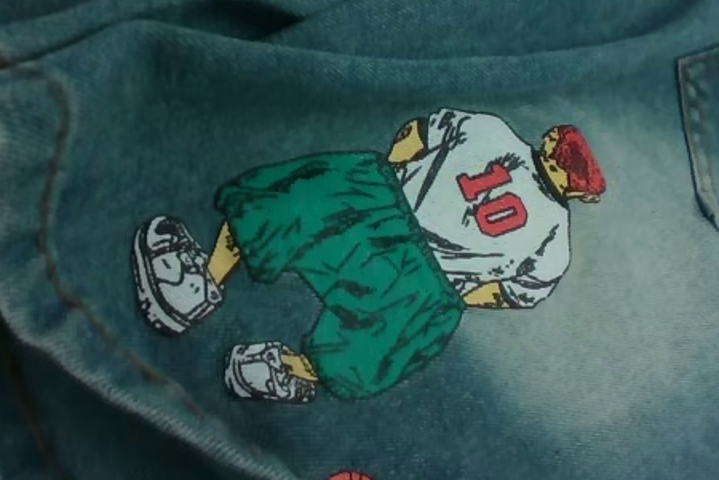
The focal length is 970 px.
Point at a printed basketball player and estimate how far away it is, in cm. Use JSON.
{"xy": [413, 240], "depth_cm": 25.1}
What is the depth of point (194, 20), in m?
0.223
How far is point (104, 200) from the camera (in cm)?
20.1
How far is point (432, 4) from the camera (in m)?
0.266
